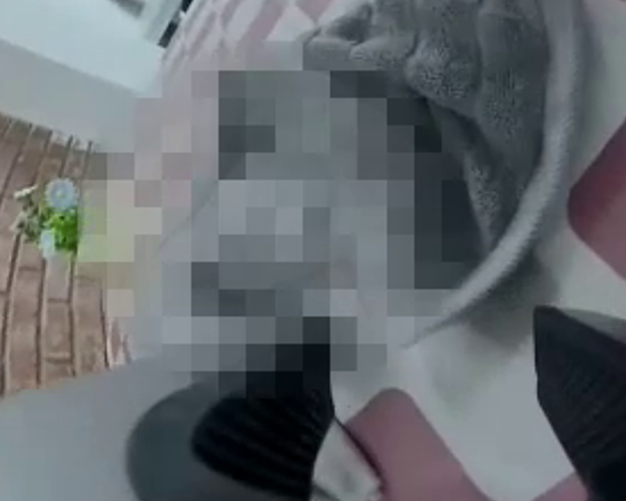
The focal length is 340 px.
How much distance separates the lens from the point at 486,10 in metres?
0.09

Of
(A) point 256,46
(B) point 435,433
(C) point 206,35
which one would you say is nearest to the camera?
(B) point 435,433

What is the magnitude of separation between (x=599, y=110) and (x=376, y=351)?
139 millimetres

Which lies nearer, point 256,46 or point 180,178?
point 256,46

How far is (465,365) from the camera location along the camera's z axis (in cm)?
12.7

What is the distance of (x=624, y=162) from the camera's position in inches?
3.08

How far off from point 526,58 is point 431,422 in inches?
5.81

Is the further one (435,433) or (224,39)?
(224,39)

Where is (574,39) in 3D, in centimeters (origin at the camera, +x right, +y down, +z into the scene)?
(8.1, -6.4, 7.3)

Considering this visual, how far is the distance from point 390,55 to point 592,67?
0.08 meters

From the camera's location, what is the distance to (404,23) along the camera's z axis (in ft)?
0.37

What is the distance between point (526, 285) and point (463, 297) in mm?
24

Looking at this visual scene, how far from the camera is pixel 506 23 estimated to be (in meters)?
0.08

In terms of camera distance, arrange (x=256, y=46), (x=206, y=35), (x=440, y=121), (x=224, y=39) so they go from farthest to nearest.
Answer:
(x=206, y=35)
(x=224, y=39)
(x=256, y=46)
(x=440, y=121)

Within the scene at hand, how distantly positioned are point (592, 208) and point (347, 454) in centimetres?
16.3

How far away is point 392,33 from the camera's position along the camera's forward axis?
0.12 metres

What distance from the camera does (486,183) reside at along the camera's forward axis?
0.11m

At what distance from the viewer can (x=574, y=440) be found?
0.220 feet

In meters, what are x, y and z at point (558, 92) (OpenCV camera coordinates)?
(0.078, -0.048, 0.083)

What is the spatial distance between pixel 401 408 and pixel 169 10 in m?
1.54

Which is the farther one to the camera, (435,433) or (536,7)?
(435,433)

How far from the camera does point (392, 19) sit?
116mm

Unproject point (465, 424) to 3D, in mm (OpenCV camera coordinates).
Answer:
(54, 71, 127)
